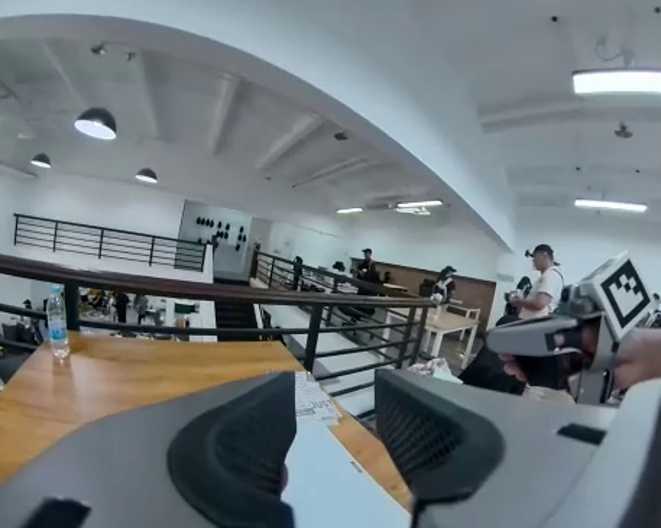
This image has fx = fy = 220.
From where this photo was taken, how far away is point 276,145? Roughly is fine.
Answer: It's roughly 478 cm from the lens.
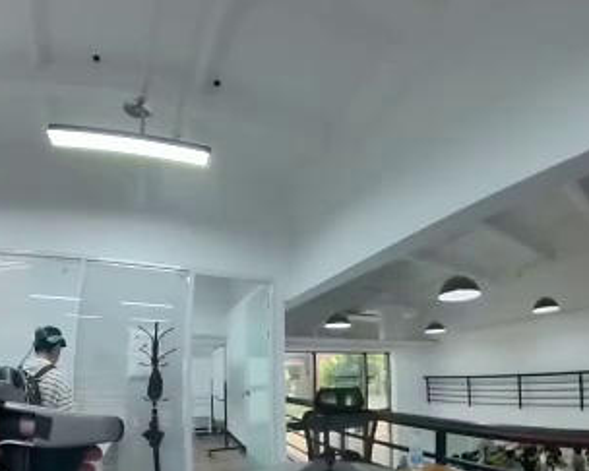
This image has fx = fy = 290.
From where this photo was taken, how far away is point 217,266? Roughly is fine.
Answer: It's roughly 327 cm from the lens.
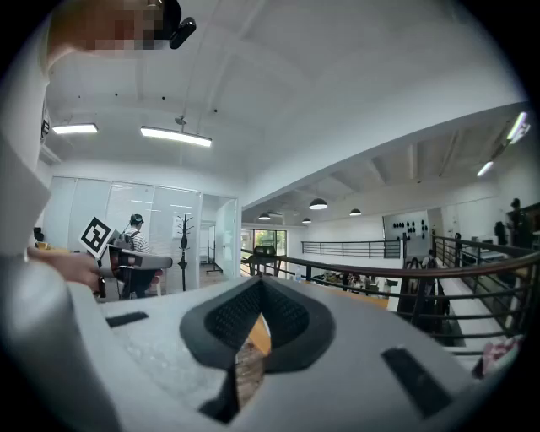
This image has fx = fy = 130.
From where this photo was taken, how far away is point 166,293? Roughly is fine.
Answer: It's roughly 210 cm from the lens.
